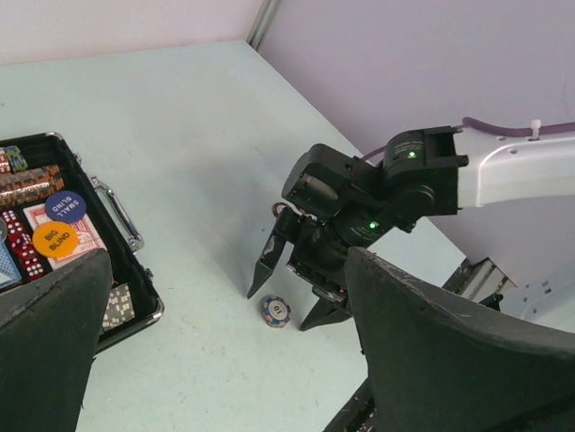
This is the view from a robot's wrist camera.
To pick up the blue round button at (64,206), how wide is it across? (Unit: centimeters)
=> The blue round button at (64,206): about 4.6 cm.
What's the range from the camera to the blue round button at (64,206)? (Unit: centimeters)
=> Maybe 49.5 cm.
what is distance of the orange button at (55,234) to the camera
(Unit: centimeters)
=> Looks like 47.0 cm.
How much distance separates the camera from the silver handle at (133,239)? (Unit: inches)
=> Close to 20.5 in.
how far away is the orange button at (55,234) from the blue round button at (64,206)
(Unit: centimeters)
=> Best guess: 4.1 cm.
